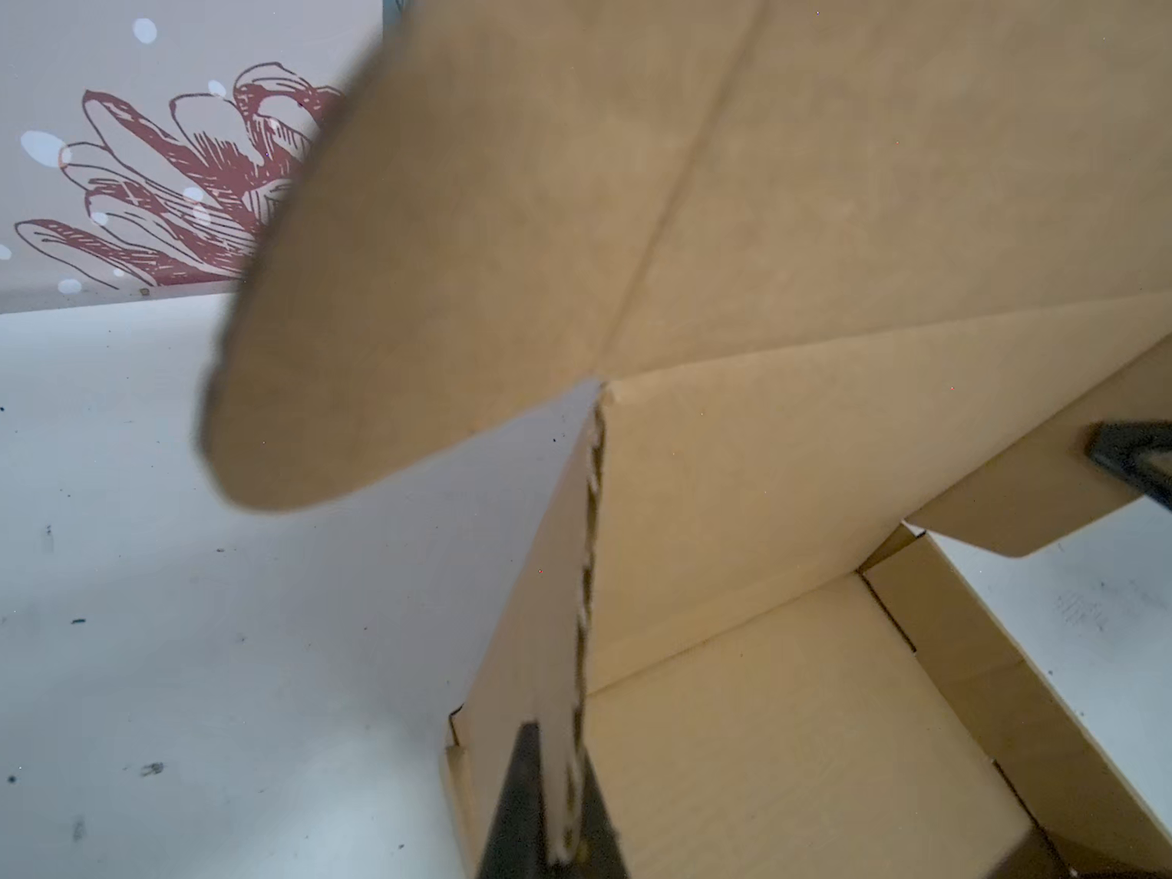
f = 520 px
Operator: In photo terms, if a rope tied to the plain brown cardboard box located at (889, 238) is pulled leftwards, does the plain brown cardboard box located at (889, 238) move away from the centre or toward the centre?
Robot: Toward the centre
Operator: If the camera pans left, will the side flap there located at (1088, 811) drift toward the middle of the frame?
Robot: No
